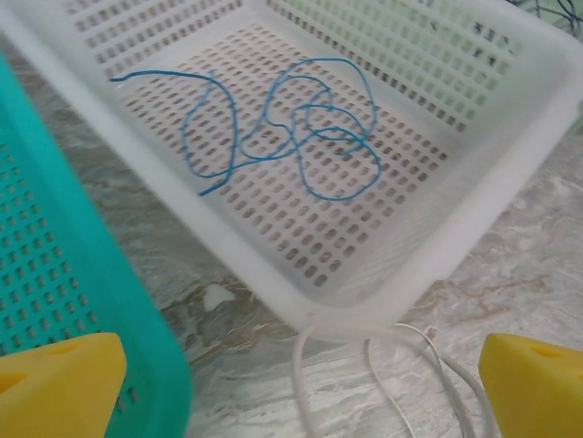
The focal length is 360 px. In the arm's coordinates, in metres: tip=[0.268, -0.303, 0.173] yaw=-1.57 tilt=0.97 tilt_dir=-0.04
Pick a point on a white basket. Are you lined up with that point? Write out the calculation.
White basket: pixel (537, 100)
Where the gripper would land if lowered vertically: (289, 396)
Error right in the picture ≈ 0.158 m
Error up in the picture ≈ 0.167 m
Picture right, in the arm's axes = (cos(yaw), sin(yaw)) = (cos(-1.57), sin(-1.57)) = (0.001, -1.000)
Picture up, in the arm's axes = (-sin(yaw), cos(yaw)) = (1.000, 0.001)
Move = error right · picture right + error up · picture up = 0.158 · (0.001, -1.000) + 0.167 · (1.000, 0.001) = (0.167, -0.158) m
Target = tip + move = (0.268, -0.303) + (0.167, -0.158) = (0.435, -0.461) m
Length of the move = √(0.167² + (-0.158)²) = 0.230 m
Lined up (within 0.02 m)? 0.230 ≥ 0.02, so no
